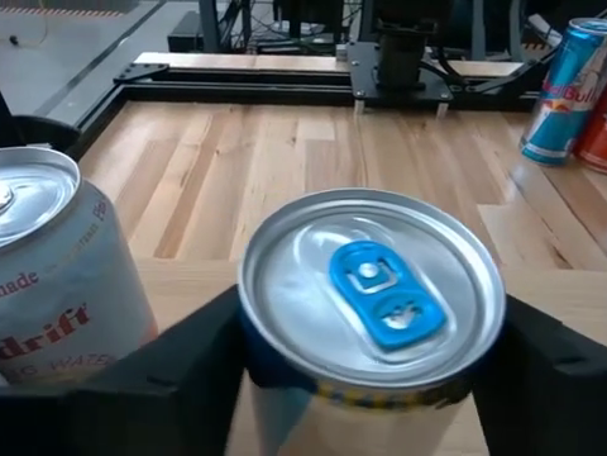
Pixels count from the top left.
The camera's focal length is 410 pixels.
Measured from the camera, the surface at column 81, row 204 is 126 mm away.
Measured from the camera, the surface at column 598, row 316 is 244 mm away.
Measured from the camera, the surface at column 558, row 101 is 411 mm away.
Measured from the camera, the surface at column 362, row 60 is 604 mm away.
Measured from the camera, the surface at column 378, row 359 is 76 mm away.
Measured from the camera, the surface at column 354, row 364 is 75 mm away.
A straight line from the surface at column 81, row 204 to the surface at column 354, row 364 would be 99 mm long.
